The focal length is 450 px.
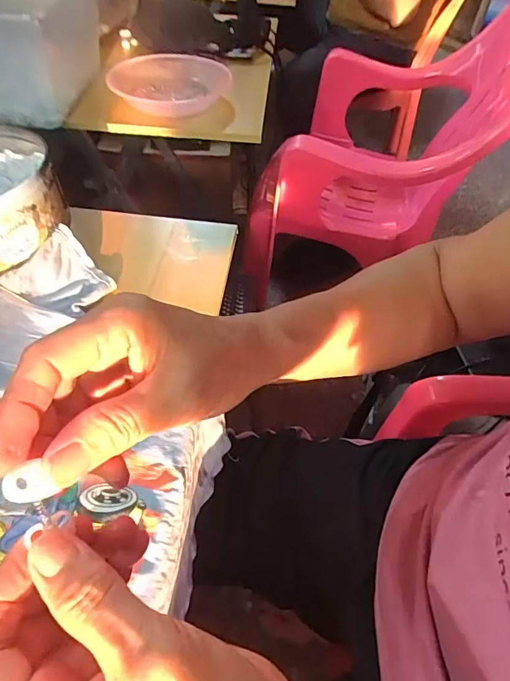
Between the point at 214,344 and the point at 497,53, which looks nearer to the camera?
the point at 214,344

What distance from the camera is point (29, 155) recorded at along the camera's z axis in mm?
540

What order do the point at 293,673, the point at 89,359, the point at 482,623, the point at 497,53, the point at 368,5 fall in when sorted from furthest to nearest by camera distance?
the point at 368,5 > the point at 497,53 > the point at 293,673 > the point at 482,623 > the point at 89,359

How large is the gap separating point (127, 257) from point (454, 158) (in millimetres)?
525

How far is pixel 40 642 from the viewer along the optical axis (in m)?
0.171

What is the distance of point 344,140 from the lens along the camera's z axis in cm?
114.1

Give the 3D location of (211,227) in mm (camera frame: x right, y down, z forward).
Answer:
(-51, -131, 523)

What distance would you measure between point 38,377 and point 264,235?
0.897 metres

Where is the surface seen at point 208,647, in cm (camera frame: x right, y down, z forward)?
(-1.6, 10.3, 15.1)

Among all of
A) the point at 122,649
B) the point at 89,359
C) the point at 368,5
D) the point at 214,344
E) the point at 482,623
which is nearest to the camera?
the point at 122,649

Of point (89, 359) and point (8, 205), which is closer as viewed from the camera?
point (89, 359)

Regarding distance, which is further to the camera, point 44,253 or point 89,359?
point 44,253

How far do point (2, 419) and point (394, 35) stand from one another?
1392 mm

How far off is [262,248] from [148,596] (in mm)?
890

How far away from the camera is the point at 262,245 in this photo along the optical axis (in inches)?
41.97

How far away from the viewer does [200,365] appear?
0.207 metres

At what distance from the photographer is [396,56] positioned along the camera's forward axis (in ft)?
4.145

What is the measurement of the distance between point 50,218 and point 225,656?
0.450 m

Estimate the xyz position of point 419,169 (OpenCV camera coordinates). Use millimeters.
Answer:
(263, -273, 718)

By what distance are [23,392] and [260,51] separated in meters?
0.910

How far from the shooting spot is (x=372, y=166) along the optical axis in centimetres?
73.2

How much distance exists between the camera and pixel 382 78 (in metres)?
1.036

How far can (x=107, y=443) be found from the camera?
0.185 meters
